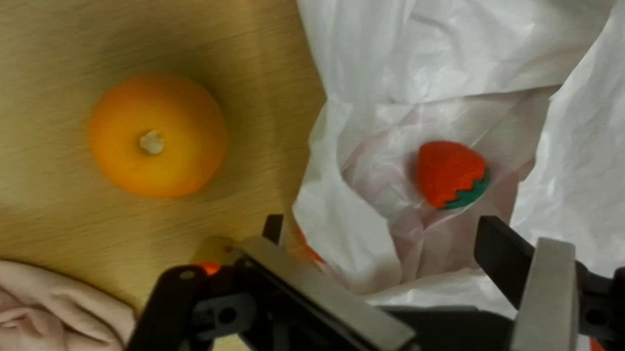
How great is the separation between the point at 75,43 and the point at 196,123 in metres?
0.104

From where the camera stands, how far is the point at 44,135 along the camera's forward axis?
242 mm

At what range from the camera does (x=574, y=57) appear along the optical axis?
23.1 centimetres

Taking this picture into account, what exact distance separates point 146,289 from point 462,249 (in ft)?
0.821

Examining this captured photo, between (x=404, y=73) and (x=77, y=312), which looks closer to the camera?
(x=404, y=73)

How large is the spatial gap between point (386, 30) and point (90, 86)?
0.192 m

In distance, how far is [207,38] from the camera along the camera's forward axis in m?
0.231

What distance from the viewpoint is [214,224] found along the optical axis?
27.1cm

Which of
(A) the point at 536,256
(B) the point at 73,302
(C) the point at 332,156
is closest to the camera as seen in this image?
(A) the point at 536,256

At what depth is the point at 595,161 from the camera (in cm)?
19.1

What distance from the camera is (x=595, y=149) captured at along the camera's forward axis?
0.621ft

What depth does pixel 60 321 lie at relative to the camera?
0.855ft

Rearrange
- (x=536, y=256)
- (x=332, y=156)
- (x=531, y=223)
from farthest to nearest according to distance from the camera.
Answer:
1. (x=531, y=223)
2. (x=332, y=156)
3. (x=536, y=256)

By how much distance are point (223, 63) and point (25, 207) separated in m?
0.177

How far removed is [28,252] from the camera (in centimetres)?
26.6

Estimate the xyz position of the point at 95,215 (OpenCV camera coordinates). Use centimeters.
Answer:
(-15.9, 2.8, 26.1)

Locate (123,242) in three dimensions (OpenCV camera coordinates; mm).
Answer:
(-143, 49, 270)

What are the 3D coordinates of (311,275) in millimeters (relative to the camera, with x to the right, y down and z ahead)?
(-1, 27, 99)

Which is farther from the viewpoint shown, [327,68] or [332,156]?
[332,156]

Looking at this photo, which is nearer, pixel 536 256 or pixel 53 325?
pixel 536 256

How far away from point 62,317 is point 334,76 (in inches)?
10.24

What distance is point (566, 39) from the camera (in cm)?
21.9

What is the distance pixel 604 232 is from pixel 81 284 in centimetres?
35.1
